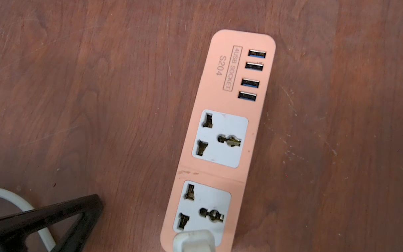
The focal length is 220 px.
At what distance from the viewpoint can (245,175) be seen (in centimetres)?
17.8

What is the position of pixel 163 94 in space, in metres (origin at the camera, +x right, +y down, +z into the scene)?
(-0.036, -0.027, 0.216)

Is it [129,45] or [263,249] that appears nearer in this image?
[263,249]

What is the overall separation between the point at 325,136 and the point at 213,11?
15.1 centimetres

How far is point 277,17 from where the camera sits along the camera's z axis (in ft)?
0.70

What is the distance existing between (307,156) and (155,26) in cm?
18.7

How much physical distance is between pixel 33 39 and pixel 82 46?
0.07 m

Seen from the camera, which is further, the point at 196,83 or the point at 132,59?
the point at 132,59

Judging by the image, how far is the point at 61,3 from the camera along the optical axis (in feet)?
0.89

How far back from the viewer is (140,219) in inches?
7.39

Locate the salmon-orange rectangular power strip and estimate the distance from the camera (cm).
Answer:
(256,85), 19.4 cm

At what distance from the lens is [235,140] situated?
186 mm

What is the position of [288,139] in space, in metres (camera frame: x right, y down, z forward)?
(0.071, 0.011, 0.182)

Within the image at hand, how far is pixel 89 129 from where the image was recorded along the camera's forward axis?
0.728 ft

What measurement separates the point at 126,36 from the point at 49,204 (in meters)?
0.17

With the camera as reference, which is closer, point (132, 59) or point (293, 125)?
point (293, 125)

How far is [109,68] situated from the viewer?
23.7 cm

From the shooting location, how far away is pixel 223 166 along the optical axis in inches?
7.18
